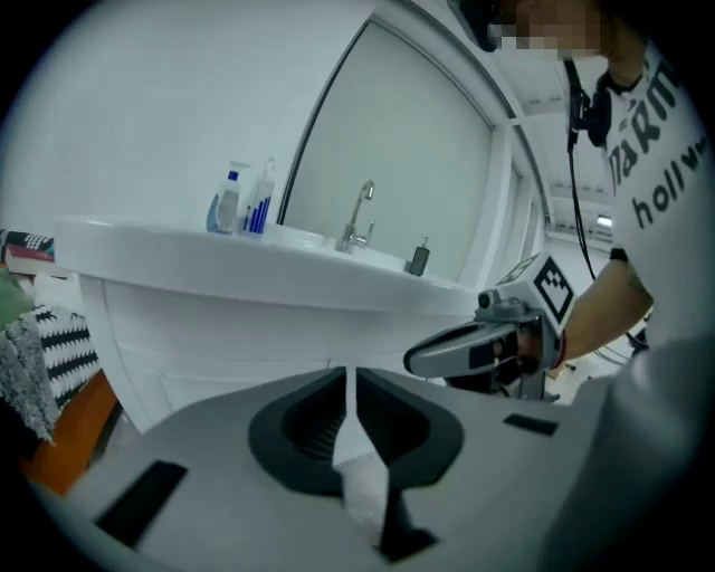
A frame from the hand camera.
<question>Next: the faucet at (349,235) or the spot at (261,184), which is closer to the camera?
[A] the faucet at (349,235) [B] the spot at (261,184)</question>
<answer>[B]</answer>
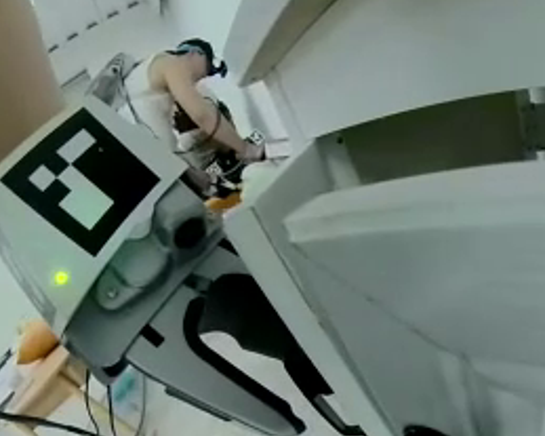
<question>Next: the spot at (163,375) or the spot at (230,247), which is closer to the camera?
[A] the spot at (163,375) [B] the spot at (230,247)</question>
<answer>[A]</answer>
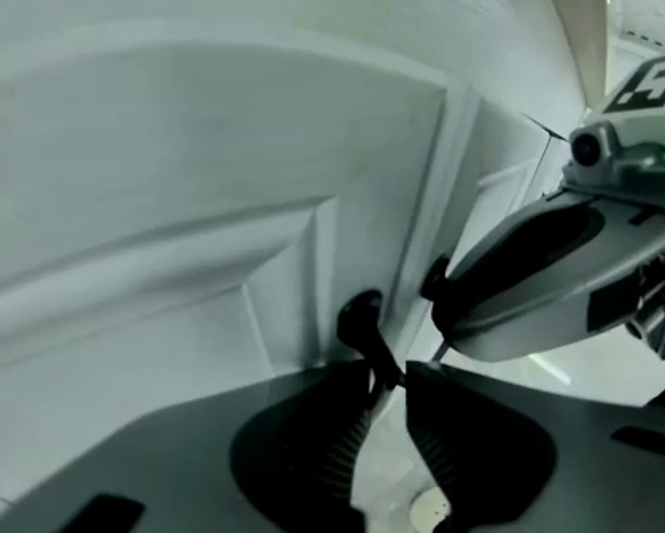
<question>Next: the spot at (416,42) or the spot at (536,54), which is closer to the camera?
[A] the spot at (536,54) [B] the spot at (416,42)</question>
<answer>[B]</answer>
